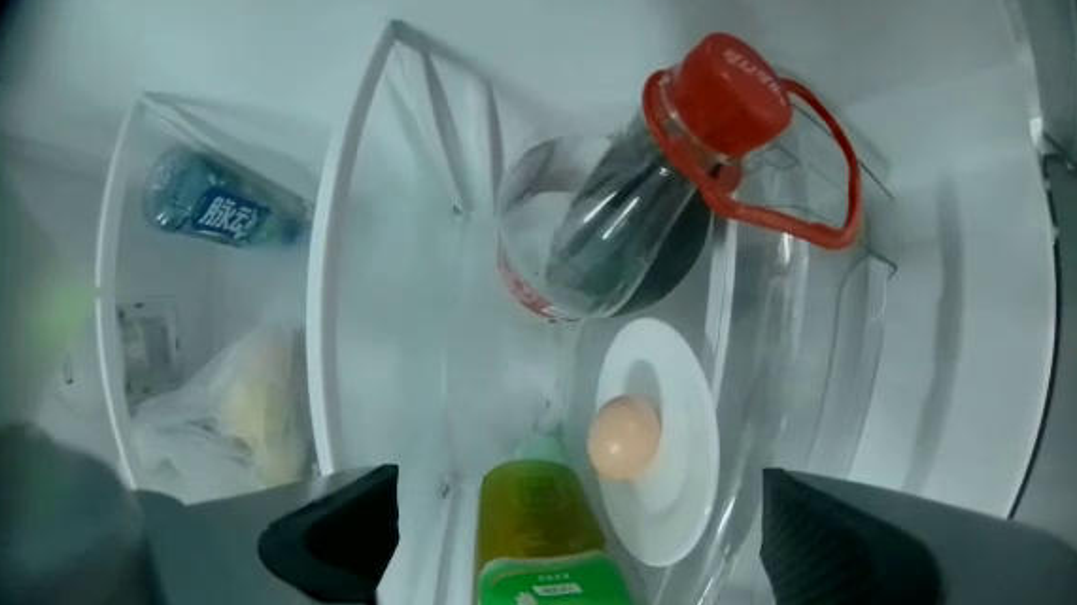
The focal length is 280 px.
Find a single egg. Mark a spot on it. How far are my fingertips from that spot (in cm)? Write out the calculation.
Where the fingertips would meet: pixel (552, 476), depth ≈ 10.7 cm
Single egg: pixel (624, 435), depth ≈ 16.2 cm
Ahead = object depth − fingertip depth = 16.2 − 10.7 = 5.5 cm
Right of the fingertips ≈ 3.9 cm
Down from the fingertips ≈ 0.2 cm
Distance = √(ahead² + right² + down²) = √(5.5² + 3.9² + 0.2²) = 6.7 cm
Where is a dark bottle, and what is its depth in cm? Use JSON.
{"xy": [626, 224], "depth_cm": 9.6}
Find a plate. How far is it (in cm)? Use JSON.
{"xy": [667, 469], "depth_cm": 15.7}
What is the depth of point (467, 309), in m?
0.365
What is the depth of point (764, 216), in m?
0.066
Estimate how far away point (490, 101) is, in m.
0.138
